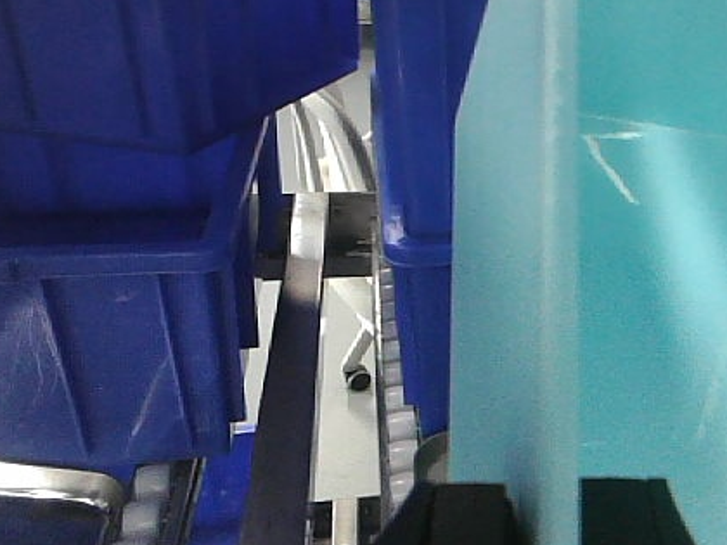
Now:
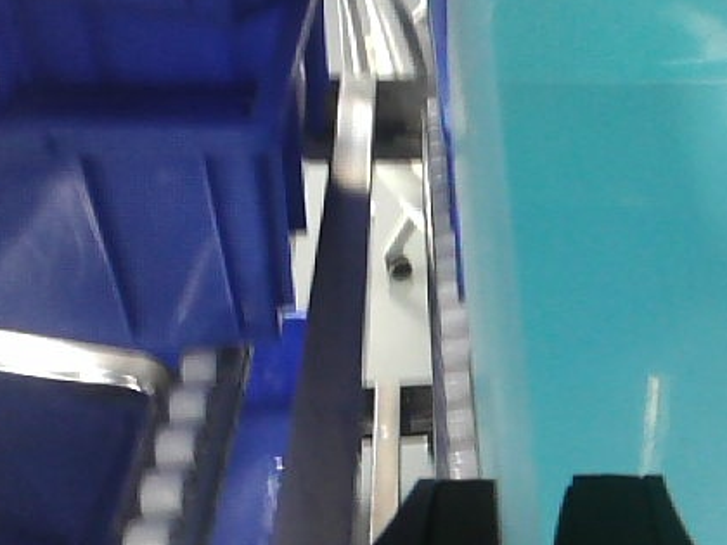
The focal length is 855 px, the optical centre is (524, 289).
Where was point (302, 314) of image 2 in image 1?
[252, 425]
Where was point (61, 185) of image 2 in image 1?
[22, 310]
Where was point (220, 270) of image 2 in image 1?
[174, 384]
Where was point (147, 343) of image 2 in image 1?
[102, 459]
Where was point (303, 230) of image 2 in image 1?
[255, 344]
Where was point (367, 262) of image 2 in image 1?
[317, 371]
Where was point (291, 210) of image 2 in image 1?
[243, 324]
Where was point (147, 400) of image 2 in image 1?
[100, 514]
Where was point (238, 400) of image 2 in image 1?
[189, 512]
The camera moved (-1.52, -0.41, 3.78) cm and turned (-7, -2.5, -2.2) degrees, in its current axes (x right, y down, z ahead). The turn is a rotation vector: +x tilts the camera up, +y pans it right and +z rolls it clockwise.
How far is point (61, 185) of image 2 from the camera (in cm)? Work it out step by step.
Match in image 1: (22, 310)
Lens distortion: small
Corrected for the turn = (22, 310) rotated by (7, 2.5, 2.2) degrees = (70, 188)
Parallax in x = 70 - 61 = 9 px, too small to triangulate
Depth by eye ≈ 49.5 cm
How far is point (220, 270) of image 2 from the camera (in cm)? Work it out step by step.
Match in image 1: (174, 384)
Lens distortion: small
Corrected for the turn = (174, 384) rotated by (7, 2.5, 2.2) degrees = (217, 266)
Parallax in y = 266 - 270 = -4 px, too small to triangulate
Depth by eye ≈ 54.8 cm
